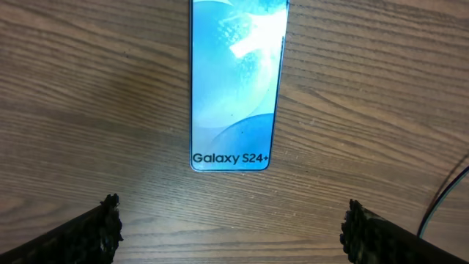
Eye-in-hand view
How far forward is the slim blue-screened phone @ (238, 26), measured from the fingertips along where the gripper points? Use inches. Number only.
5.2
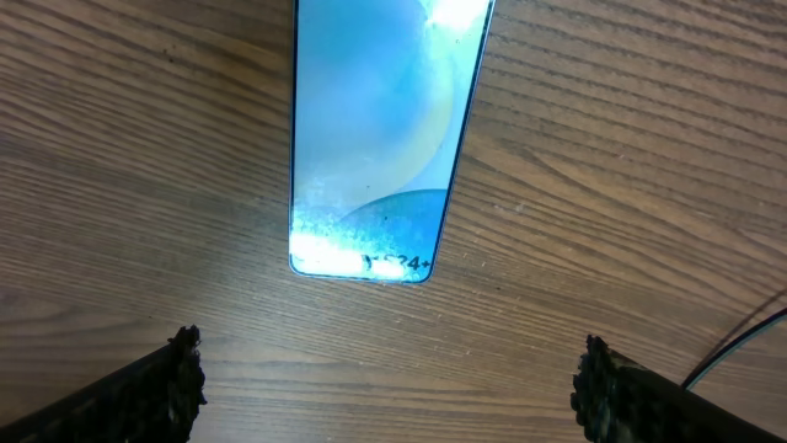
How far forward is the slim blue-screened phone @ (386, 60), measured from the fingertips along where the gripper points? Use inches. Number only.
4.0
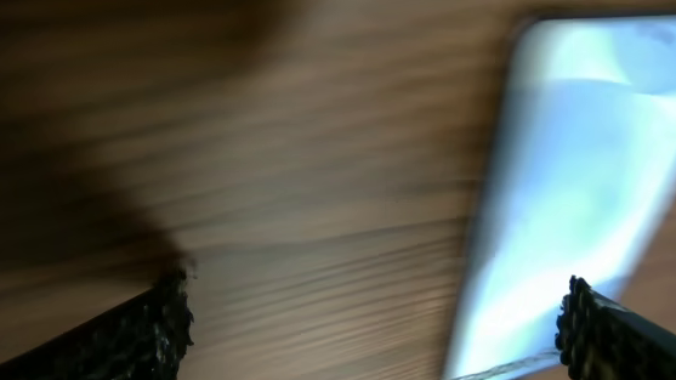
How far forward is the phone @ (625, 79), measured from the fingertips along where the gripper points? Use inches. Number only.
1.7
